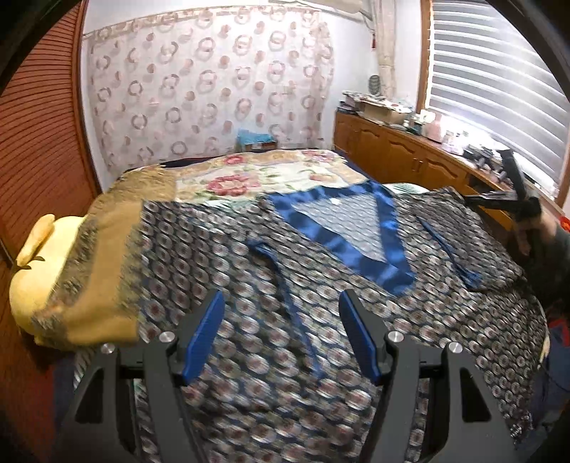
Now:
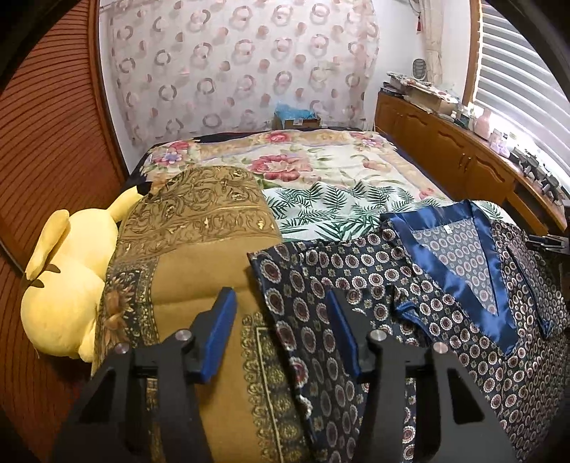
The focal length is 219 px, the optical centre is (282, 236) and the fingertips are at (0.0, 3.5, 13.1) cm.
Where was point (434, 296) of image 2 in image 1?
[298, 242]
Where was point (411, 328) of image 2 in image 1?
[264, 260]
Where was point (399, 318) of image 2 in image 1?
[252, 250]
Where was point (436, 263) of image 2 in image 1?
[308, 222]
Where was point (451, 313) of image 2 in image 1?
[316, 255]
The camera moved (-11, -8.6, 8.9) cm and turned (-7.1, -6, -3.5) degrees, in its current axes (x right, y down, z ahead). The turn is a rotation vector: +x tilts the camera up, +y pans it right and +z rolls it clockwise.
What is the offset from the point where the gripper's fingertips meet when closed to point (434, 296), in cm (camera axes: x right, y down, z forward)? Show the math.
Same point in image 1: (298, 242)
Lens distortion: too large to triangulate
Estimated depth ~ 18.2 cm
Right of the camera ~ 15.8 cm
Down from the camera ~ 6.2 cm
Offset = (right, down, depth) - fingertips = (15.8, 6.2, 18.2) - (0.0, 3.5, 13.1) = (15.8, 2.7, 5.1) cm
Is that point where the fingertips would close? no
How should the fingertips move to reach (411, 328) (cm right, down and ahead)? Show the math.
Same point in image 1: (264, 260)
Lens distortion: too large to triangulate
Estimated depth ~ 15.8 cm
Right of the camera ~ 11.5 cm
Down from the camera ~ 8.3 cm
Offset = (right, down, depth) - fingertips = (11.5, 8.3, 15.8) - (0.0, 3.5, 13.1) = (11.5, 4.8, 2.7) cm
Is that point where the fingertips would close? no
